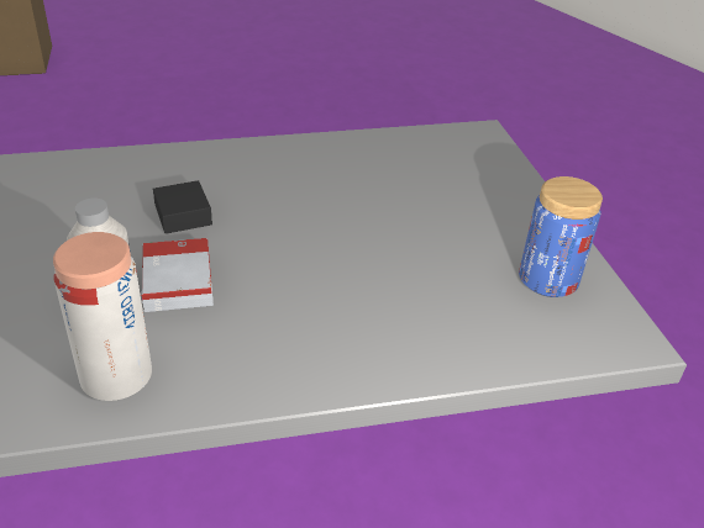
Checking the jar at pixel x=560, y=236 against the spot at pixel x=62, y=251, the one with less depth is the spot at pixel x=62, y=251.
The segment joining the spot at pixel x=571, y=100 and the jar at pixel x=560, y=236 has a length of 2132 mm.
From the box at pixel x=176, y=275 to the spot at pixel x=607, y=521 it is 1010 mm.
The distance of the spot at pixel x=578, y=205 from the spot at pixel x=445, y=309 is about 174 mm.
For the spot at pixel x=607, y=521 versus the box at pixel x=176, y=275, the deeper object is the spot at pixel x=607, y=521.
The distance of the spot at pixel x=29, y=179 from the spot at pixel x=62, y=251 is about 404 mm.
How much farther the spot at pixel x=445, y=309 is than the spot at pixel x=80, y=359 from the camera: 155 mm.
